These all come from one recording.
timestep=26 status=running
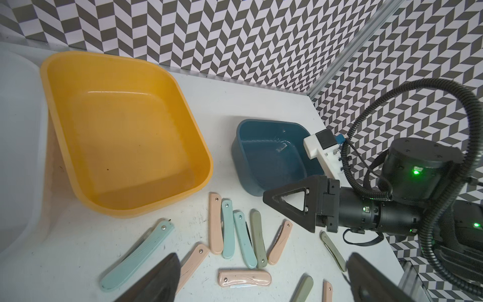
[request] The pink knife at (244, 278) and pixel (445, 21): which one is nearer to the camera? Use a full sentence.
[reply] In the comparison between the pink knife at (244, 278) and pixel (445, 21), the closer to the camera is the pink knife at (244, 278).
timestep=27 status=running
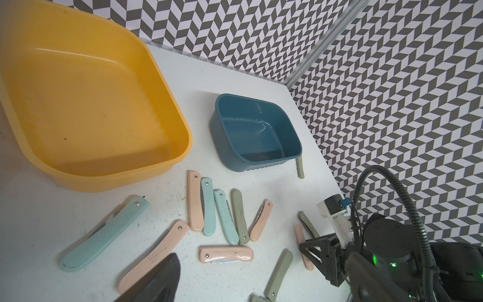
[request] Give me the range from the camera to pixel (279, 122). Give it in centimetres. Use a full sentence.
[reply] The distance between the lens and pixel (279, 122) is 51.3 centimeters.
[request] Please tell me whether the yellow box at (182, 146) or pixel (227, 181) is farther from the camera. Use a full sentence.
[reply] As for the yellow box at (182, 146) and pixel (227, 181), the farther away is pixel (227, 181).
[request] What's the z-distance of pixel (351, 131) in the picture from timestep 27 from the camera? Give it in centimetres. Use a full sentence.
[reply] Looking through the camera, pixel (351, 131) in the picture from timestep 27 is about 67.7 centimeters away.
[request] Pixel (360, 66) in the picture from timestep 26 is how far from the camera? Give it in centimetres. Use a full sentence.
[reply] In camera coordinates, pixel (360, 66) in the picture from timestep 26 has a depth of 63.3 centimeters.
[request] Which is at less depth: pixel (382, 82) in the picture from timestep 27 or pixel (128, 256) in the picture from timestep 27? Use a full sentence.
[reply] The nearer to the camera, of pixel (382, 82) in the picture from timestep 27 and pixel (128, 256) in the picture from timestep 27, is pixel (128, 256) in the picture from timestep 27.
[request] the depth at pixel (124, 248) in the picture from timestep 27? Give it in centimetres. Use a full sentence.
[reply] The depth of pixel (124, 248) in the picture from timestep 27 is 21.9 centimeters.
